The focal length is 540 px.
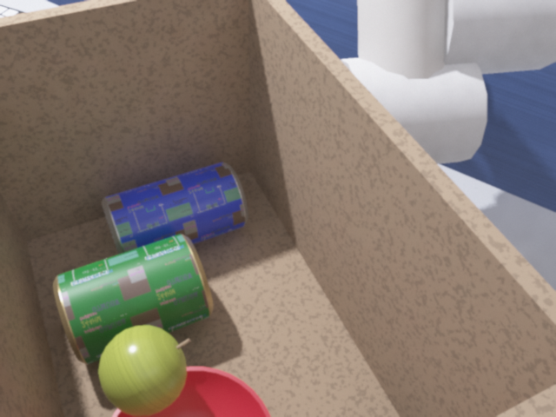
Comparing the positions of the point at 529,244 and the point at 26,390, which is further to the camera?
the point at 529,244

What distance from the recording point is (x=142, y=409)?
1.152ft

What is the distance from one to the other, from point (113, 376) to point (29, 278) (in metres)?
0.171

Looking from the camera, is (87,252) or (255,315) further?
(87,252)

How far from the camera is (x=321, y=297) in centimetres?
48.9

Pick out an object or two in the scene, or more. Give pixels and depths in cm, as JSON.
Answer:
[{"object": "can", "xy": [177, 208], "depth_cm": 47.4}]

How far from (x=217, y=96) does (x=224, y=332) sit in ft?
0.698

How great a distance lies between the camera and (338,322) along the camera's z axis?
47.2 centimetres

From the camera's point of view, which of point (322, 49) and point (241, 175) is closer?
point (322, 49)

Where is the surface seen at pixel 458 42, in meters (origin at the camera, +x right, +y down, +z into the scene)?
(0.135, -0.125, 0.404)

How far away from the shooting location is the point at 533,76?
0.648 metres

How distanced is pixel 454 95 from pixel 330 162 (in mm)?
111

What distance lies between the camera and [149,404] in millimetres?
350

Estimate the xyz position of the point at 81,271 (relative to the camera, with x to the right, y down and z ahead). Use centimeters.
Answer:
(-15.2, 4.9, 41.7)

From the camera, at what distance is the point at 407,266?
33.4 cm

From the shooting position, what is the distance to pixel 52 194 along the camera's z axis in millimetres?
493

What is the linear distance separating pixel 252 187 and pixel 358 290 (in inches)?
7.92

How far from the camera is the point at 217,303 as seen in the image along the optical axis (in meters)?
0.481
